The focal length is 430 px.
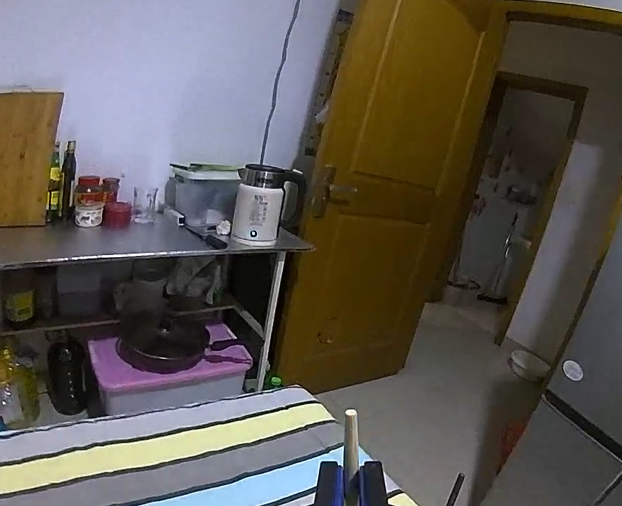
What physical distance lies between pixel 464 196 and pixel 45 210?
9.601 ft

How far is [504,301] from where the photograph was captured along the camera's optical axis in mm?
3642

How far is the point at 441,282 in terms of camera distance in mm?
3332

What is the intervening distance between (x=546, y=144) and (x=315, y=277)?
2.657 m

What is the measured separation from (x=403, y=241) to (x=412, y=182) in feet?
0.871

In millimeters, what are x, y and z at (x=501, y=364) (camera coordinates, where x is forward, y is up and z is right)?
(2530, -692, 1244)

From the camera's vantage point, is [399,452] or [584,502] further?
[399,452]

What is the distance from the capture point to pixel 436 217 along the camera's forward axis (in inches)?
74.47

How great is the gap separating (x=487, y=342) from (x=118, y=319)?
2486 millimetres

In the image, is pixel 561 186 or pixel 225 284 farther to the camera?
pixel 561 186

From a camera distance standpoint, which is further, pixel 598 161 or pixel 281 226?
pixel 598 161

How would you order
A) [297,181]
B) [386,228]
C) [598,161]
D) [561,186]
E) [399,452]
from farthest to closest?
[561,186], [598,161], [386,228], [399,452], [297,181]

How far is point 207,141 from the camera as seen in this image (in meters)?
1.566

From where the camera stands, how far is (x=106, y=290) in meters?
1.401

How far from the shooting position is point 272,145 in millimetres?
1728

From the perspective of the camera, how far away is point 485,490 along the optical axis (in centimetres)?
137.0

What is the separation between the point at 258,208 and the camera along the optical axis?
4.160 feet

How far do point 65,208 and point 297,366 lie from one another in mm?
1094

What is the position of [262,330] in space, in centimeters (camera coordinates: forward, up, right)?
(148.0, -26.6, -17.2)

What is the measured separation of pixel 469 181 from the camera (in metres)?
3.277

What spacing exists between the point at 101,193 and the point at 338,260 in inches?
35.73

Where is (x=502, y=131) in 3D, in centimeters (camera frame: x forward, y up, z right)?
(331.1, 111.9, 156.7)

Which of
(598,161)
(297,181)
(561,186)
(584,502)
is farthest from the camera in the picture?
(561,186)
